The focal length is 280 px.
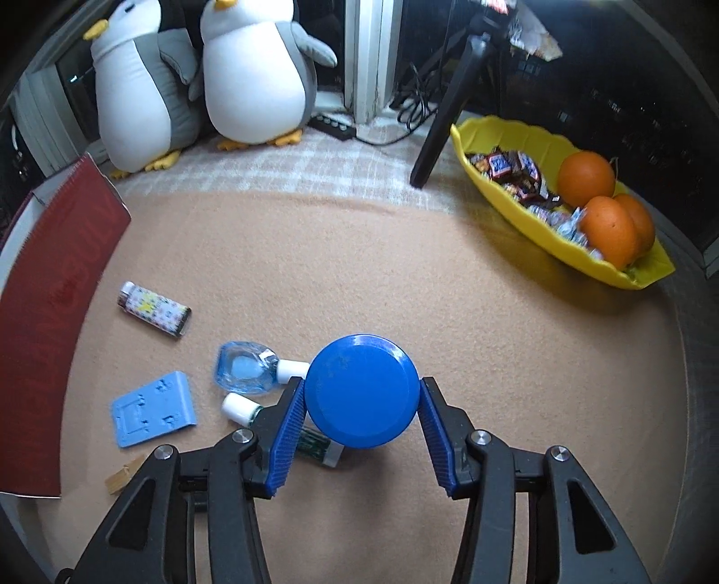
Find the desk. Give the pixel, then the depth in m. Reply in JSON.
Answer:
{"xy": [360, 270], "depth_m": 0.193}

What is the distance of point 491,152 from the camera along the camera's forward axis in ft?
0.779

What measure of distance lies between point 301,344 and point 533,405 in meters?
0.161

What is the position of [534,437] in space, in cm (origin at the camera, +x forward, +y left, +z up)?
(14.5, -11.6, -8.4)

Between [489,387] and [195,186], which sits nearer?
[489,387]

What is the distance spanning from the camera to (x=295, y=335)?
17.1 centimetres

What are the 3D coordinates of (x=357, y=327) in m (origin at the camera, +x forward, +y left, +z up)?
(0.175, 0.002, -0.010)

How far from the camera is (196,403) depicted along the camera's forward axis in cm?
14.9

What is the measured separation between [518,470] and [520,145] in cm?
32.9

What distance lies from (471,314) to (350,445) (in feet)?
0.401

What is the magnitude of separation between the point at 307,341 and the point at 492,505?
140mm

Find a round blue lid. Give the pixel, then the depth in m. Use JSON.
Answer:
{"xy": [362, 398], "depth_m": 0.109}

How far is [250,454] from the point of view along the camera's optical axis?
7.1 cm

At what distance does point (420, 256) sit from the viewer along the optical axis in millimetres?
200

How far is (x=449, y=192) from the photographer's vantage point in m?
0.234

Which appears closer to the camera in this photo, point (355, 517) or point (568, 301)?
point (355, 517)

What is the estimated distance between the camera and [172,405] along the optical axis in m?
0.139

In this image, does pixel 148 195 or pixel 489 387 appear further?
pixel 148 195

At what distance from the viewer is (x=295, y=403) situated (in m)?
0.100
